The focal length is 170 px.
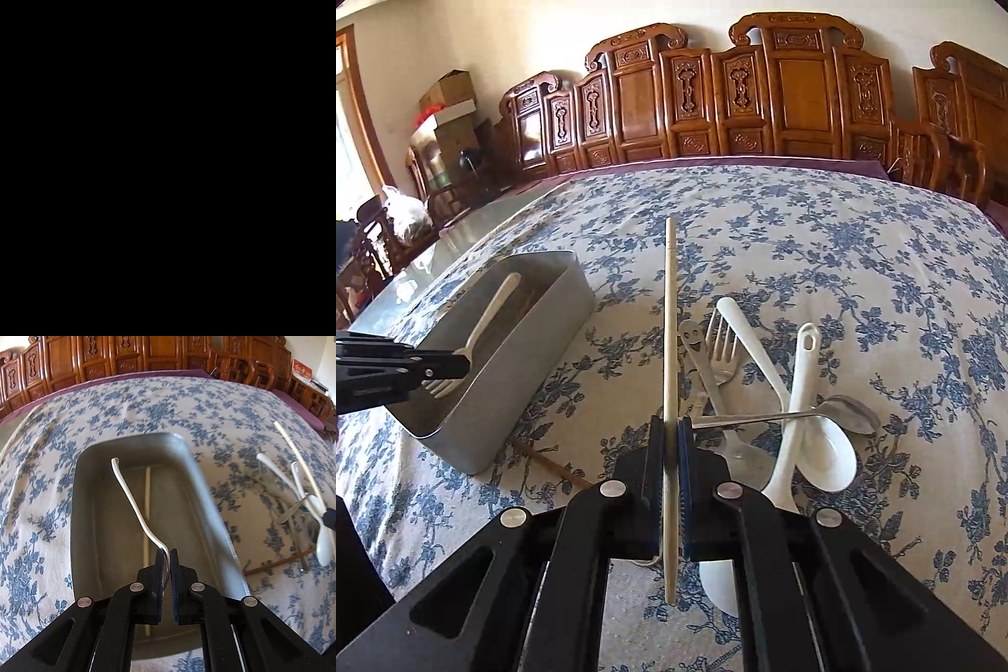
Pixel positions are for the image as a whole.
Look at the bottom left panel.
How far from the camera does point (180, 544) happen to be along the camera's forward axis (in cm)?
17.2

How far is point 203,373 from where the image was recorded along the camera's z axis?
85.3 cm

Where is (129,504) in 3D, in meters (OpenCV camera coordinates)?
(-0.046, 0.000, 0.194)

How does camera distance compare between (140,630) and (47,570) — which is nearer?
(140,630)

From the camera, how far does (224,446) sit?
0.26 meters

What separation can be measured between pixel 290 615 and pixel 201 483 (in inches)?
7.46

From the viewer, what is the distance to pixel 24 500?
19.3cm

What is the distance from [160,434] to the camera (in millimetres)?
184

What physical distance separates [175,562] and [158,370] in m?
1.22

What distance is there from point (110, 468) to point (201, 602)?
19.0cm

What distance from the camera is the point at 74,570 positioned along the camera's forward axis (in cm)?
10.3

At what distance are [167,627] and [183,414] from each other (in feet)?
1.17

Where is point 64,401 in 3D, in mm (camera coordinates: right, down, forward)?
(-331, -336, 388)

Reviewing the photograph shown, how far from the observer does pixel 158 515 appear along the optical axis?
0.19 m

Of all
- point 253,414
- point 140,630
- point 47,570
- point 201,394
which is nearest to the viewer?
point 140,630

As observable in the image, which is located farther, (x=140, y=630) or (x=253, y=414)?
(x=253, y=414)

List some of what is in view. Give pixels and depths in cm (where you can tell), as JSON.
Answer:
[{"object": "grey metal tray", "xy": [211, 501], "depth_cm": 13.7}, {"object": "pale chopstick", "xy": [147, 501], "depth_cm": 19.6}, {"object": "white fork", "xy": [129, 495]}]

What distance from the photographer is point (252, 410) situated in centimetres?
36.8
